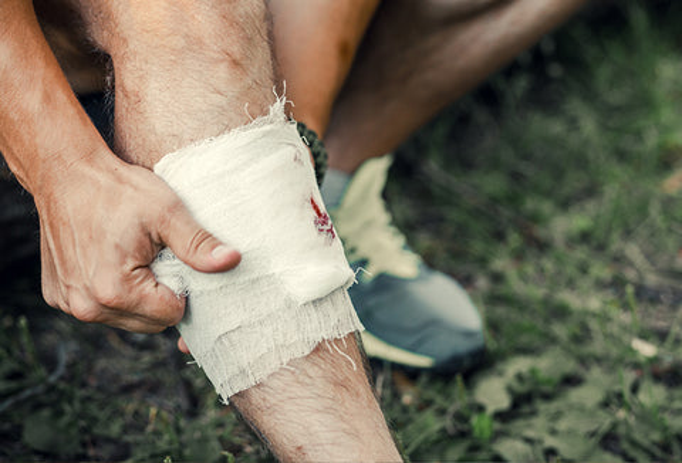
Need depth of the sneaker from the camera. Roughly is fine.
84 cm

